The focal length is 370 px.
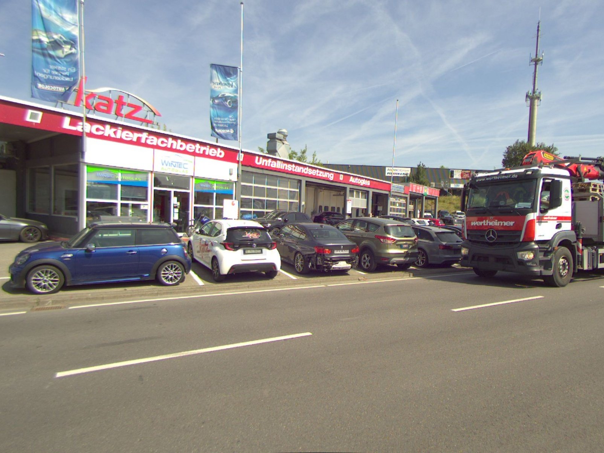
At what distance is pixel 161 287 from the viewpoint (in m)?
8.91

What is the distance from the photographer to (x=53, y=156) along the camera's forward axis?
15589mm

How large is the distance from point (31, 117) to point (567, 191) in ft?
55.1

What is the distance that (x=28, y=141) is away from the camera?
17.6 meters

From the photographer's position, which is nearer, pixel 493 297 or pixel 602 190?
pixel 493 297

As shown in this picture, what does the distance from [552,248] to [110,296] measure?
35.5ft

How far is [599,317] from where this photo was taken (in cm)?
597

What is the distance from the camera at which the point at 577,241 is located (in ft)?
34.5

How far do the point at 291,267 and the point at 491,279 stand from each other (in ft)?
19.5

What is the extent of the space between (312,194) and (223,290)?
90.9ft

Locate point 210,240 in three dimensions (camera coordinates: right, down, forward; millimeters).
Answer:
(-2481, 363, 10213)

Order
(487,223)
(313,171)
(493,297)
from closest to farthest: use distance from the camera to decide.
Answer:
(493,297) → (487,223) → (313,171)

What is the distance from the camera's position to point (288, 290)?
339 inches

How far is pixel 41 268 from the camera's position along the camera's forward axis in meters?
8.04

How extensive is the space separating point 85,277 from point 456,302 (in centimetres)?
790

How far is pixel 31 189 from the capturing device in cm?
1826

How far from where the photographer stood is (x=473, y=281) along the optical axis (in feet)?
32.4

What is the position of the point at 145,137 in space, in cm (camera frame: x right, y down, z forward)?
(-666, -365, 1628)

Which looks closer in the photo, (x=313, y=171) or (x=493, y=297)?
(x=493, y=297)

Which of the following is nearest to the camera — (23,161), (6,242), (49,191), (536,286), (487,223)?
(536,286)

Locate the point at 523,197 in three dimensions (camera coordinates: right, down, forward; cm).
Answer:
(626, -80, 1020)

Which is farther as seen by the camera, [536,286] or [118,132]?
[118,132]

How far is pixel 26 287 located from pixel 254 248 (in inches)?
191
